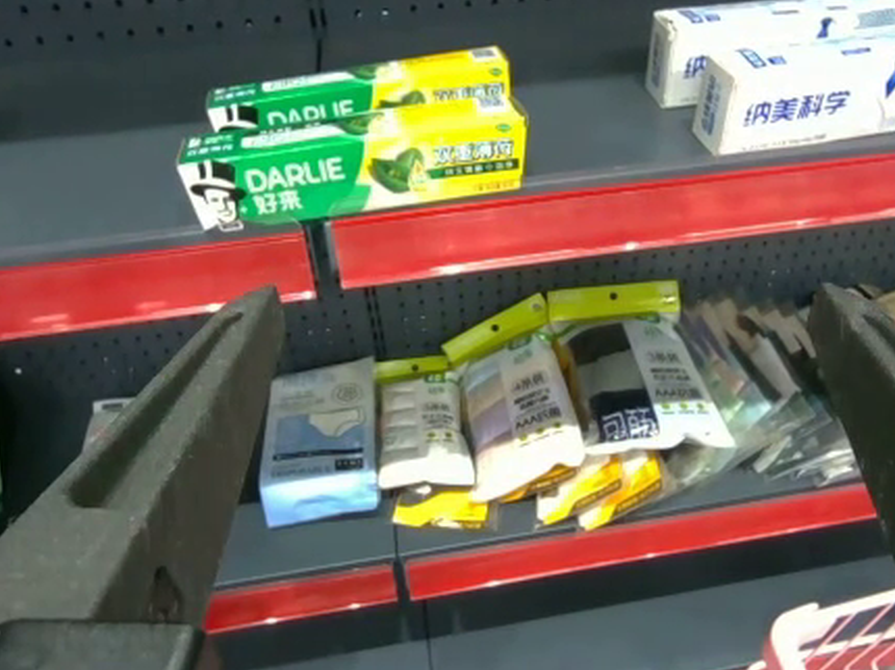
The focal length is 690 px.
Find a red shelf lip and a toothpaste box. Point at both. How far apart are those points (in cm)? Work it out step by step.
Red shelf lip: pixel (527, 229), depth ≈ 40.1 cm
Toothpaste box: pixel (841, 90), depth ≈ 41.1 cm
Difference across the image ≈ 20.8 cm
Depth difference = 41.1 - 40.1 = 1.0 cm
Distance = sqrt(difference across the image^2 + depth difference^2) = sqrt(20.8^2 + 1.0^2) = 20.8 cm
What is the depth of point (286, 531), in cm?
71.3
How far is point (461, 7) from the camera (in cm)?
61.0
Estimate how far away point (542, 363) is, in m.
0.754
